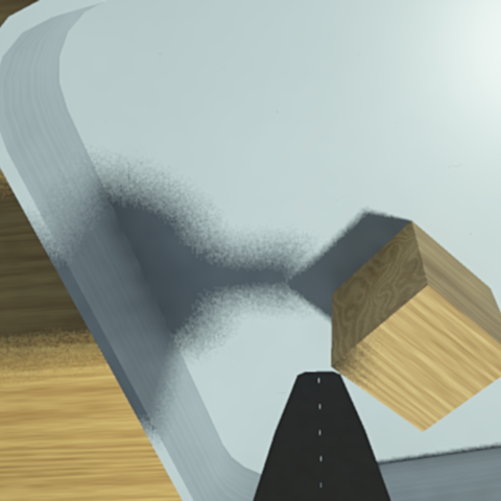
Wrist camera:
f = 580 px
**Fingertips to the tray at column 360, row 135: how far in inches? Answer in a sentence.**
The straight-line distance between the gripper tips and the tray is 2.6 in.

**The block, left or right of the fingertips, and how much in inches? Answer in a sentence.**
The lateral shift required before the jaws line up with the block is 1.0 in right.

